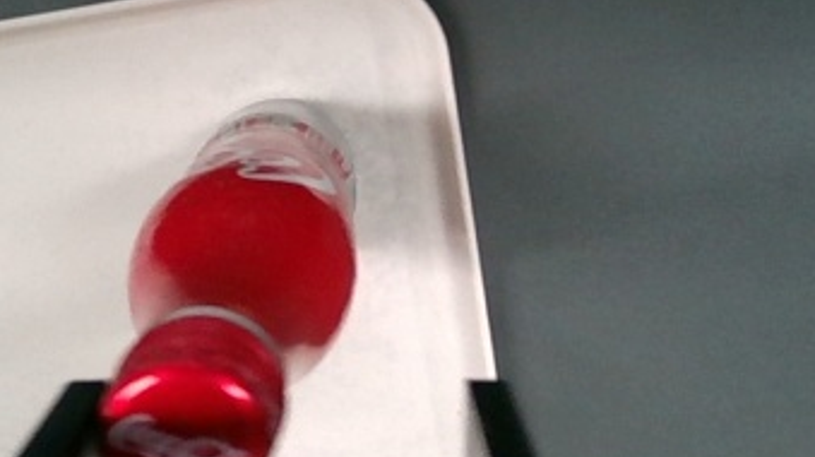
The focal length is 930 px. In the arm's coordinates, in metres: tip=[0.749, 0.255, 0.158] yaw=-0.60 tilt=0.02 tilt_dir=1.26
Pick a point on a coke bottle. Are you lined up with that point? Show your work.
Coke bottle: at (244, 260)
Going straight down, the gripper lands at: (275, 422)
Error right in the image ≈ -0.007 m
Error up in the image ≈ 0.022 m
Image right, in the arm's axes = (cos(yaw), sin(yaw)) = (cos(-0.60), sin(-0.60)) = (0.825, -0.565)
Image up, in the arm's axes = (-sin(yaw), cos(yaw)) = (0.565, 0.825)
Move = error right · image right + error up · image up = -0.007 · (0.825, -0.565) + 0.022 · (0.565, 0.825) = (0.007, 0.022) m
Goal = tip + move = (0.749, 0.255) + (0.007, 0.022) = (0.756, 0.277) m
Distance to move = √(0.007² + 0.022²) = 0.023 m
Lined up (within 0.02 m)? 0.023 ≥ 0.02, so no
